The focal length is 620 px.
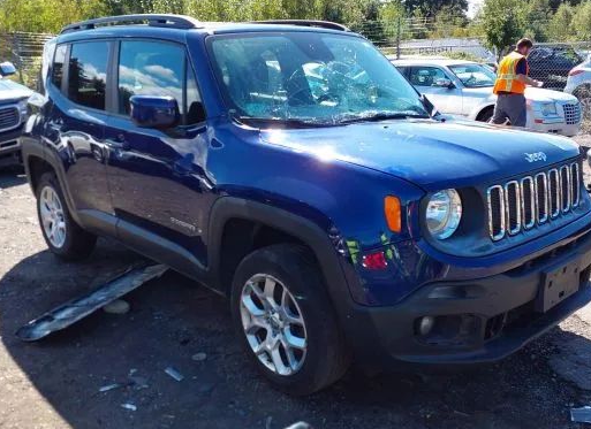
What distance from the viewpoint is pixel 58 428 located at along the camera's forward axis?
314 centimetres

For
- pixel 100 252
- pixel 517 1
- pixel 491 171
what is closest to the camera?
pixel 491 171

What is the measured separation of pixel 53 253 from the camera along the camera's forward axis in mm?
5561

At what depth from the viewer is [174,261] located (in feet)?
12.7

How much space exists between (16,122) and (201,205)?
684cm

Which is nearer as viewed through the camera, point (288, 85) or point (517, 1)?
point (288, 85)

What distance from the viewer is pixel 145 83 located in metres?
3.98

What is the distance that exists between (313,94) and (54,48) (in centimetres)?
265

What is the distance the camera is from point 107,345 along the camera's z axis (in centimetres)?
401

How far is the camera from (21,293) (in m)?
4.89

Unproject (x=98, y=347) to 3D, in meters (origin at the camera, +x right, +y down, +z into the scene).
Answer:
(-1.25, 0.85, 3.99)

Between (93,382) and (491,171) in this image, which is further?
(93,382)

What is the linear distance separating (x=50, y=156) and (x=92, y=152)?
78 cm

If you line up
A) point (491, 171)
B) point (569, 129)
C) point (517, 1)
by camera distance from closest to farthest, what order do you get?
point (491, 171)
point (569, 129)
point (517, 1)

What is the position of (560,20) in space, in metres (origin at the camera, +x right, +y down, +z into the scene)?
(20.13, -14.79, 46.91)

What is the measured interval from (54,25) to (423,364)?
27.3 metres

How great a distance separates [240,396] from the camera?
334cm

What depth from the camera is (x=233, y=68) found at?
3562mm

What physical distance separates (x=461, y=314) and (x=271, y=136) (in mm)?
1294

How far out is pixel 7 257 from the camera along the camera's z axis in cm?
578

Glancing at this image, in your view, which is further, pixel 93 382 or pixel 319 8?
pixel 319 8

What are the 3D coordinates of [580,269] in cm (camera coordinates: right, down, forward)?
(148, 29, 321)

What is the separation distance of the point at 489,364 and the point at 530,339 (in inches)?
11.5
